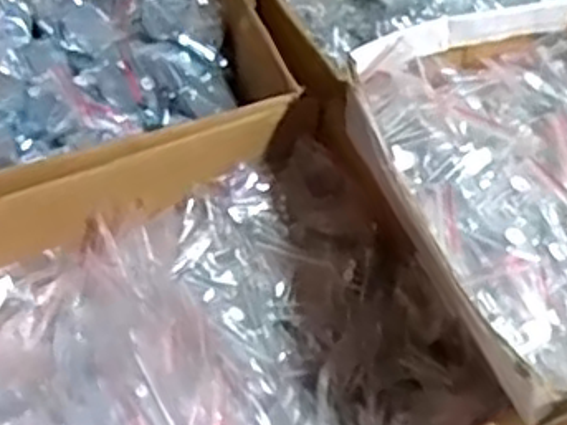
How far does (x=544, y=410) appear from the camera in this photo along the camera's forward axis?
1.478ft

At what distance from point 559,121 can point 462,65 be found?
7.1cm

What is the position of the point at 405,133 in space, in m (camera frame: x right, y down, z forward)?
(0.071, -0.046, 0.544)

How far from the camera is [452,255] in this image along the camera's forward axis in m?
0.499

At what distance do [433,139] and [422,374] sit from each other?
0.448 ft

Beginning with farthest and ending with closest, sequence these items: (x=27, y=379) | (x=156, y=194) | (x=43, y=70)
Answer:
(x=43, y=70)
(x=156, y=194)
(x=27, y=379)

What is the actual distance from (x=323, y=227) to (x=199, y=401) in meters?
0.136

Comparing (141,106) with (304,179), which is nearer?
(304,179)

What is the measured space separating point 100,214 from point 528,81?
27.5cm

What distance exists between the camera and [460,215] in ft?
1.649

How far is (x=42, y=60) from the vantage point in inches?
27.10

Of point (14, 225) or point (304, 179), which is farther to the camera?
point (304, 179)

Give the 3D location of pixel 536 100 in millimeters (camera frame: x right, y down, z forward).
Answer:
(152, -68, 563)

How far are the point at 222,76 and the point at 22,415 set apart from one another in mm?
301

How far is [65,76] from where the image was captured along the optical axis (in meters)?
0.690

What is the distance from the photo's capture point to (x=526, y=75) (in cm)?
57.1

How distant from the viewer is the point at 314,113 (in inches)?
24.27

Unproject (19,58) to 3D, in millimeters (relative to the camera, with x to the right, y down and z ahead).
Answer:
(-199, -115, 688)

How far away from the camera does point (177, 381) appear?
0.530m

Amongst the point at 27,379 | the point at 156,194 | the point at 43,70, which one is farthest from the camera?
the point at 43,70

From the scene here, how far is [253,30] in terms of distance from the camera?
0.679 m

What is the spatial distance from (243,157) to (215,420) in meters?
0.170

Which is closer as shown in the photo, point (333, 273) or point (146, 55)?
point (333, 273)
